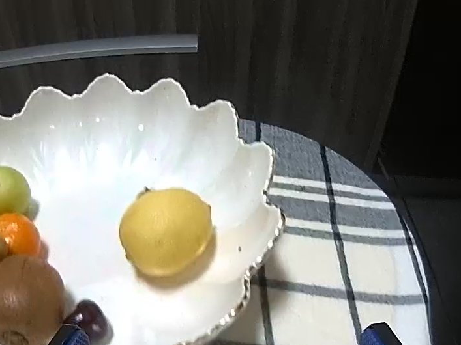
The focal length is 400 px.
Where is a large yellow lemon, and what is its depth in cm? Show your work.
Position in the image: (164, 230)
Edges: (131, 263), (198, 196)
Span in pixels = √((198 − 131)² + (263 − 196)²) = 95 px
Real span ≈ 6.0 cm
Distance from the camera = focal length × real span / span in pixels = 400 × 6.0 / 95 = 25.3 cm
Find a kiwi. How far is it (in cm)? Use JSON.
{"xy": [23, 292], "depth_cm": 21.0}
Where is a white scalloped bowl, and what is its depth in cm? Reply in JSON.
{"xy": [88, 151], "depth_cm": 34.5}
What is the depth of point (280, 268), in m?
0.290
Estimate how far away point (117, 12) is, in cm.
65.8
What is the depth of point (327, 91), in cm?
78.8
